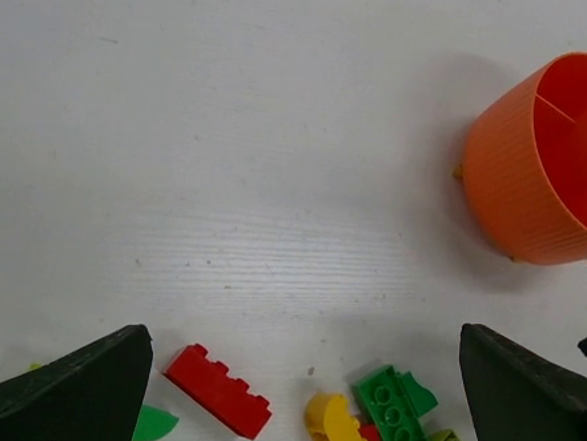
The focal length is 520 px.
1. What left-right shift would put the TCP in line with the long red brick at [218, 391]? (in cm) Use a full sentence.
The arm's lateral step to align the jaws with the long red brick at [218, 391] is 5.2 cm left.
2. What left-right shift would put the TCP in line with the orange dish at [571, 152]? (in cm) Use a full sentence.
The arm's lateral step to align the jaws with the orange dish at [571, 152] is 18.2 cm right.
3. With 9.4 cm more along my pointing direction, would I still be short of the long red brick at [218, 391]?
No.
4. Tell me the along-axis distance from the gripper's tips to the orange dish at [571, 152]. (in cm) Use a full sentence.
The forward distance from the fingertips along the gripper's axis to the orange dish at [571, 152] is 21.6 cm.
